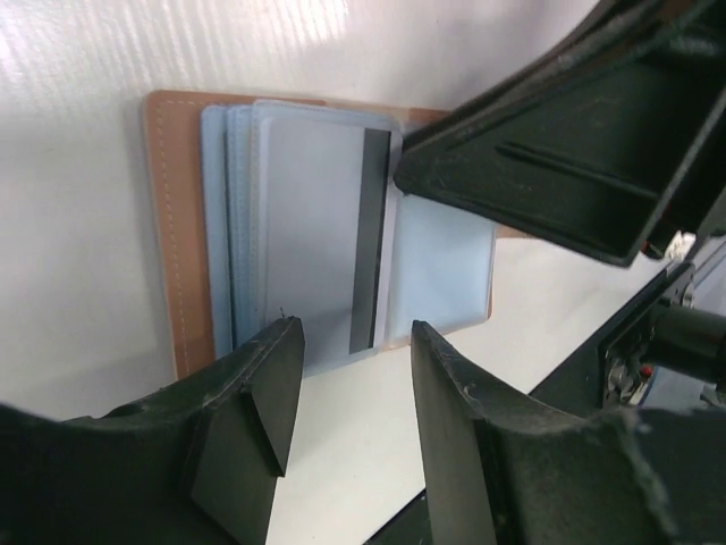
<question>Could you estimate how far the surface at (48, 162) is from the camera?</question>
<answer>0.113 m</answer>
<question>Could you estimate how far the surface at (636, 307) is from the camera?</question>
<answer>0.402 m</answer>
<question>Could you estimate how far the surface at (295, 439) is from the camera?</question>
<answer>0.186 m</answer>
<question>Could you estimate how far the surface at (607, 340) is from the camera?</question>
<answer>0.367 m</answer>
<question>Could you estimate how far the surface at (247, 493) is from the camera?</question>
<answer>0.085 m</answer>
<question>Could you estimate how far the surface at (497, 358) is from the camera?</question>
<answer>0.270 m</answer>
